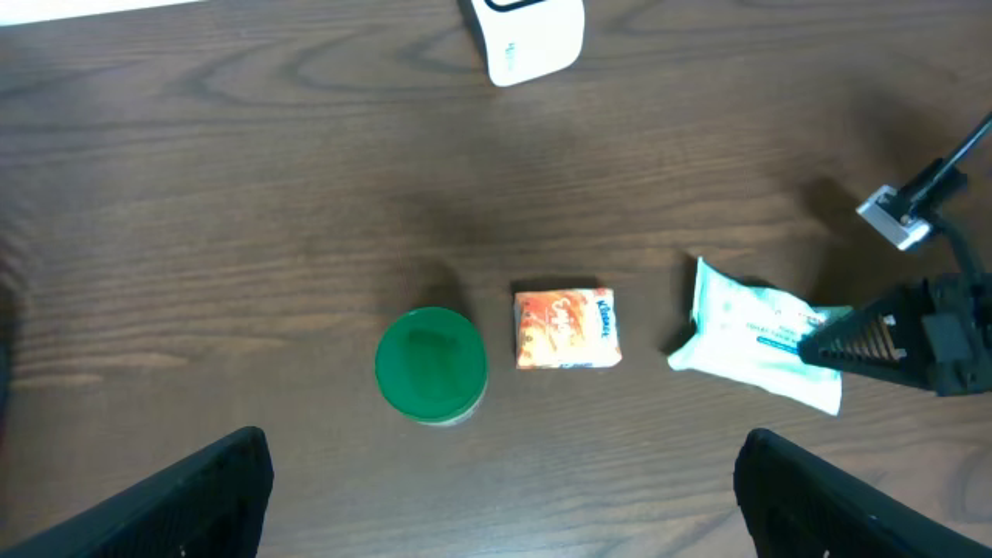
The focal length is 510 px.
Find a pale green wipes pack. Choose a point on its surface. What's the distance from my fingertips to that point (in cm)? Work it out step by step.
Where the fingertips would meet: at (495, 457), depth ≈ 9.5 cm
Pale green wipes pack: at (752, 320), depth ≈ 36.3 cm
Forward = object depth − fingertip depth = 36.3 − 9.5 = 26.8 cm
Right of the fingertips ≈ 18.3 cm
Down from the fingertips ≈ -0.4 cm
Total distance = √(forward² + right² + down²) = √(26.8² + 18.3² + (-0.4)²) = 32.5 cm
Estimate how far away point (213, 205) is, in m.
0.406
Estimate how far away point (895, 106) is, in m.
0.457
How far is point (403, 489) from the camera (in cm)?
34.4
